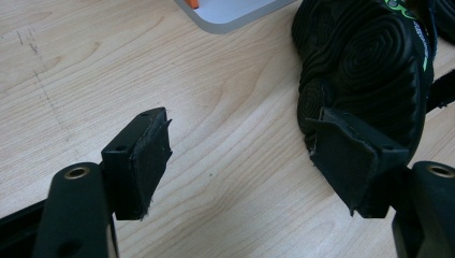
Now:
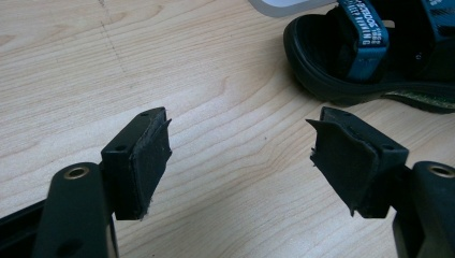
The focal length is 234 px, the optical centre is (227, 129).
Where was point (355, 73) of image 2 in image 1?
moved
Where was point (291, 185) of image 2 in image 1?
[240, 223]
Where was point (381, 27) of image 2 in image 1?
moved
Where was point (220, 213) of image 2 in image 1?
out of view
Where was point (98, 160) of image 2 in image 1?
hidden
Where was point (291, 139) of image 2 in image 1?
[239, 170]
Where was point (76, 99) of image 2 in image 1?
[9, 163]
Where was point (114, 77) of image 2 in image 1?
[49, 132]
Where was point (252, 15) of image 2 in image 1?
[196, 36]
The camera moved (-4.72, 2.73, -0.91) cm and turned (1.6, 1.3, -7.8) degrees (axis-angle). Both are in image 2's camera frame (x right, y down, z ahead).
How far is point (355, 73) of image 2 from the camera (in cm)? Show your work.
Same point in image 1: it moved, so can't triangulate
Estimated depth ≈ 16.6 cm
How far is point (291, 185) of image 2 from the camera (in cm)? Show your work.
Same point in image 1: (240, 223)
Lens distortion: small
Corrected for the turn = (240, 223) rotated by (-1.6, -1.3, 7.8) degrees = (221, 231)
Parallax in x = 221 - 291 = -70 px
Pixels from centre = 221 - 227 = -6 px
Depth = (focal length · move right - pixels from centre · move ahead) / parallax = (234 · (-4.72) - (-6) · (-0.91)) / (-70) = (-1104.48 - 5.46) / (-70) = -1109.94 / (-70) = 15.9 cm
